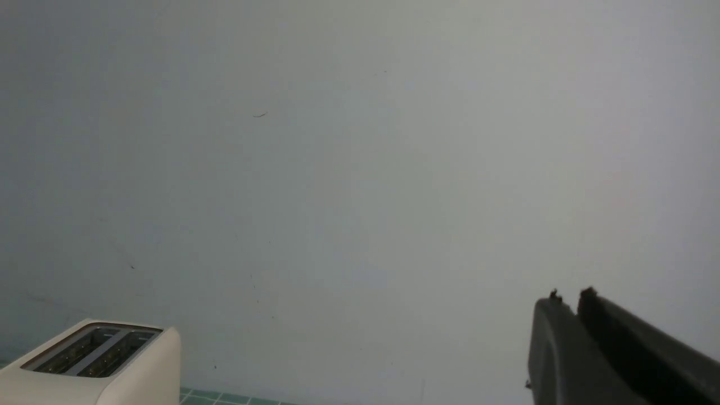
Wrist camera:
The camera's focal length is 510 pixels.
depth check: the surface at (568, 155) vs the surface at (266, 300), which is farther Looks like the surface at (266, 300).
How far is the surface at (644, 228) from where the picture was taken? Its depth is about 64.7 centimetres.
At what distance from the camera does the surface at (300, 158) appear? It's 68.7 centimetres away.
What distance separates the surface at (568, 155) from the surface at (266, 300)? Somewhere around 45.9 centimetres.
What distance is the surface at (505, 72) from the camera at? Roughly 62.2 centimetres.
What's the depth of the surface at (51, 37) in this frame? Around 69.9 centimetres.
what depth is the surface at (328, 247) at It's roughly 71.2 centimetres from the lens.
